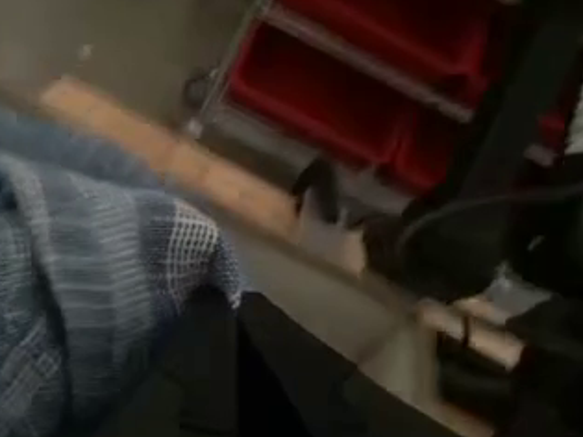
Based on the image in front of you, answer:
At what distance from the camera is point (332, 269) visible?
0.947ft

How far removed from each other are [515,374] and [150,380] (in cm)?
59.6

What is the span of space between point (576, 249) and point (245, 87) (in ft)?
4.635

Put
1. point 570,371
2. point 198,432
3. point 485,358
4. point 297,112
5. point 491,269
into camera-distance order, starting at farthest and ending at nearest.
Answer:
point 297,112 > point 485,358 > point 491,269 > point 570,371 > point 198,432

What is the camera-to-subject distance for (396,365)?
0.948 feet

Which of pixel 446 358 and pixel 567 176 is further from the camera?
pixel 446 358

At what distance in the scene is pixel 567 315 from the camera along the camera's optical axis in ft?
1.328

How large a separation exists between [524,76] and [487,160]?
6.9 centimetres

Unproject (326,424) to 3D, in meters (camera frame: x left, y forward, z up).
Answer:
(-0.003, 0.064, -0.021)

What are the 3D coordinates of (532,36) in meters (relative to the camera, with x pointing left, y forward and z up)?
(-0.183, 0.502, 0.142)

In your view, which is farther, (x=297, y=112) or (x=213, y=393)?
(x=297, y=112)

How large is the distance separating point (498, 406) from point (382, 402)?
0.552 metres

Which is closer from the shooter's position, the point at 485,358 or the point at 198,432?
the point at 198,432

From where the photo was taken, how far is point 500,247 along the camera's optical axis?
0.494 m

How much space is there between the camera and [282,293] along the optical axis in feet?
0.975

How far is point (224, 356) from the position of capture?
0.077 m

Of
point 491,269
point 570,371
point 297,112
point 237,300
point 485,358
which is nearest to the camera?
point 237,300

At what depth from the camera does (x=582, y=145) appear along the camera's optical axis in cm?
42.8

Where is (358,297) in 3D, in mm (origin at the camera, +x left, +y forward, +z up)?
(-30, 292, -37)

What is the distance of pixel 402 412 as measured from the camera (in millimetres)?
67

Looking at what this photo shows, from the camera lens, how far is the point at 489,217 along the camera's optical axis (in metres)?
0.493

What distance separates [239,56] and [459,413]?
4.715 ft

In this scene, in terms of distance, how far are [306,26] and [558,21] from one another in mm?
1275
